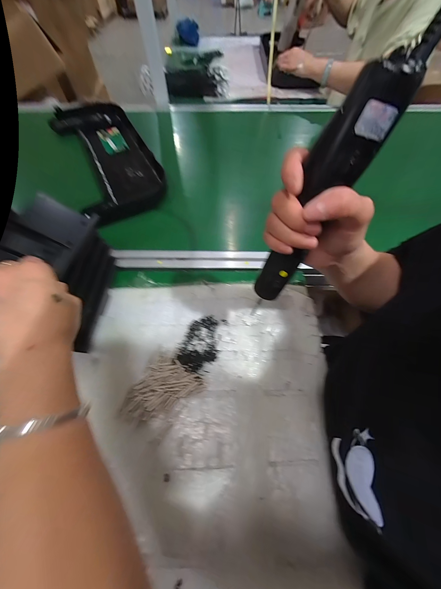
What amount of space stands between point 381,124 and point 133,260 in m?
0.395

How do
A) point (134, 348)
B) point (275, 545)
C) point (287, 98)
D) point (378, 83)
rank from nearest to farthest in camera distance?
1. point (378, 83)
2. point (275, 545)
3. point (134, 348)
4. point (287, 98)

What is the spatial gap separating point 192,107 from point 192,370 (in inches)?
33.55

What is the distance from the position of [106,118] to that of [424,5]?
3.089 feet

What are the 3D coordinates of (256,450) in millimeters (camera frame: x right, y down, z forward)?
(45, 193, 270)

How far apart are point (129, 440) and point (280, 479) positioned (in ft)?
0.620

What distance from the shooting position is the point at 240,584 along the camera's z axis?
21.2 cm

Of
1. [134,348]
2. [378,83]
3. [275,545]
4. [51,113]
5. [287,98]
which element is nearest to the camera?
[378,83]

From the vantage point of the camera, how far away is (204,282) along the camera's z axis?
1.284 ft

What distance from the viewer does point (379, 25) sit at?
0.738m

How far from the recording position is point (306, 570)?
218 millimetres

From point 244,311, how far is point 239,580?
293 millimetres

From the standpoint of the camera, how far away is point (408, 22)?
59.9 cm

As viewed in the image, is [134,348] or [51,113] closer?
[134,348]

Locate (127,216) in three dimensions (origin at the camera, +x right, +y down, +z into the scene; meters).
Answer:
(-0.200, -0.167, 0.466)

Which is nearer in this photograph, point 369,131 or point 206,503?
point 369,131

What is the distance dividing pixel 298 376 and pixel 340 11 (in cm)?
147.9

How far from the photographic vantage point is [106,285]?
38.1cm

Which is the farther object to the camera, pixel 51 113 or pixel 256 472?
pixel 51 113

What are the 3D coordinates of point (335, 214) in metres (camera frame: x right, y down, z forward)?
(0.087, -0.060, 0.164)

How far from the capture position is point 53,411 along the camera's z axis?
145 mm

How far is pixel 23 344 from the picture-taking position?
16.1 centimetres

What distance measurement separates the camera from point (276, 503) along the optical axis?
24.5 cm
